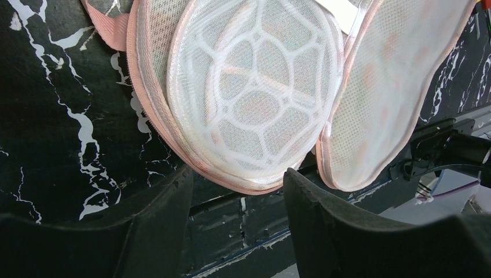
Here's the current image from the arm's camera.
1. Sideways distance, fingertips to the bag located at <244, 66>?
Right: 0.005 m.
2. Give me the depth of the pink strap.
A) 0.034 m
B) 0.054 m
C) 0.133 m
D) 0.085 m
C
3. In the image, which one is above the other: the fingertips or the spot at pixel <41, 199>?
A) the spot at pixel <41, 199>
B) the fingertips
B
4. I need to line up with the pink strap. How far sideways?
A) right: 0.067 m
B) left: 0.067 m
B
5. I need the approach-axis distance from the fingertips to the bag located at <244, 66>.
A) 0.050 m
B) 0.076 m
B
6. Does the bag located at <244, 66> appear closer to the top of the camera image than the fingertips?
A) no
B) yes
B
